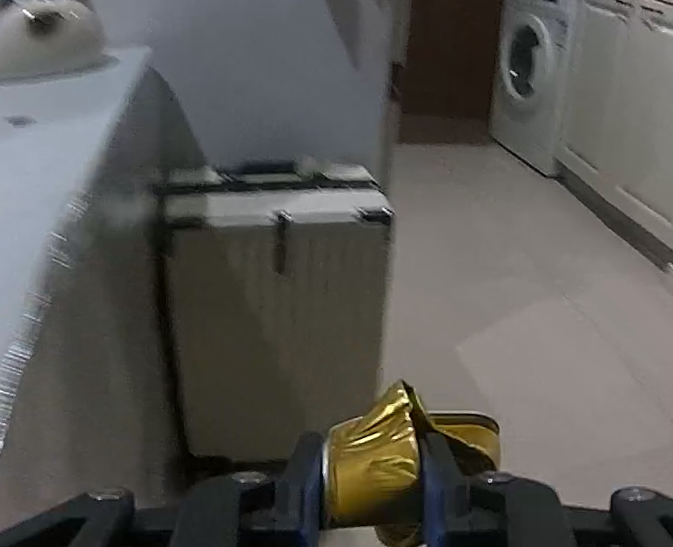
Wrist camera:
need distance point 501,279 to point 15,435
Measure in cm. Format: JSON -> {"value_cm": 177}
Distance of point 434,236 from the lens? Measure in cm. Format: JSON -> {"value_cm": 216}
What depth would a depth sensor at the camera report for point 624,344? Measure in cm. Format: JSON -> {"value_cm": 162}
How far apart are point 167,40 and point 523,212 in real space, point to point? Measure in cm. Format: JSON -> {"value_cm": 169}
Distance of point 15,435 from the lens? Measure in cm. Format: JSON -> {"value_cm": 25}
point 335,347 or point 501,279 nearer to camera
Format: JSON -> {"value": "point 335,347"}
